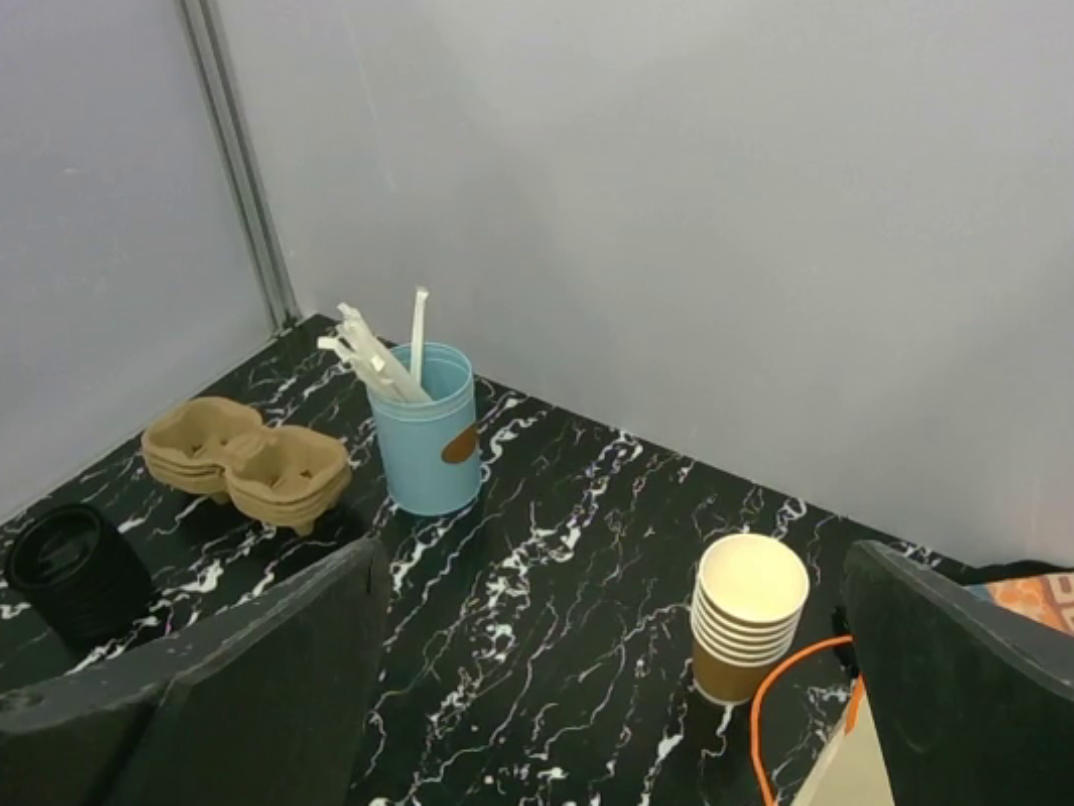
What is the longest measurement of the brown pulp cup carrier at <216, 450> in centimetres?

21.8 cm.

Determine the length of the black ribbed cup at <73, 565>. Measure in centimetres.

12.6 cm.

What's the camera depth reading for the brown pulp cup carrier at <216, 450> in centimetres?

86.9 cm.

